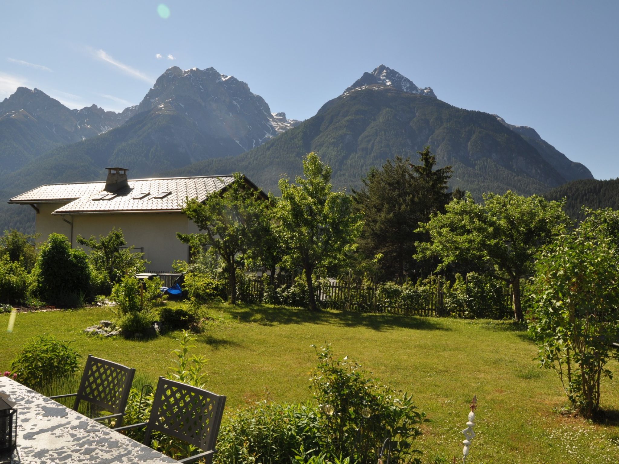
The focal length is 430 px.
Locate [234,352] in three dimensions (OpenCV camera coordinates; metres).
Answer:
(-1.61, 2.61, 9.40)

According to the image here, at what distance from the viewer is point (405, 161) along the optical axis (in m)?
34.1

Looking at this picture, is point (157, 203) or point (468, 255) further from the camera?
point (157, 203)

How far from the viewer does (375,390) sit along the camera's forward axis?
143 inches

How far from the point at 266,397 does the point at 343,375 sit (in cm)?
318

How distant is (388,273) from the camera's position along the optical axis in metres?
32.4

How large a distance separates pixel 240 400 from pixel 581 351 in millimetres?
4566

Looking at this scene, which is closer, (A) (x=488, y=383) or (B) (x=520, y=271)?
(A) (x=488, y=383)

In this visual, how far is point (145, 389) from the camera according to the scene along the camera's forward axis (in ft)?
16.7

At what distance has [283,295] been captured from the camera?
17.8m

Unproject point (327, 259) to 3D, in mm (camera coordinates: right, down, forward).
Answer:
(710, 1073, 16875)

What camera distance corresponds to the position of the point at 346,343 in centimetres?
1075

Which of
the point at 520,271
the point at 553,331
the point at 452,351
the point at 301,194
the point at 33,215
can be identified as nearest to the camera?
the point at 553,331

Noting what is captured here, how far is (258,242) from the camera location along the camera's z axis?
16953 millimetres

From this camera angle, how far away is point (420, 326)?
1385cm

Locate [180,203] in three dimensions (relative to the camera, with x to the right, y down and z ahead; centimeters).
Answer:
(-720, -160, 2428)

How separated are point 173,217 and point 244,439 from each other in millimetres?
21849

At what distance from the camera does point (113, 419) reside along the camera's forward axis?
3928 millimetres

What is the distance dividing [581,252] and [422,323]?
9385 mm

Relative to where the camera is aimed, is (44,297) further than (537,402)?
Yes

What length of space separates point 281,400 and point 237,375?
1.70 meters

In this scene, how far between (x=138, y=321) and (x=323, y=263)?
322 inches

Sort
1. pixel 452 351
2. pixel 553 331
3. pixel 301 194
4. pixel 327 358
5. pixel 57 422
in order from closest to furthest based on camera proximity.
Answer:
1. pixel 57 422
2. pixel 327 358
3. pixel 553 331
4. pixel 452 351
5. pixel 301 194
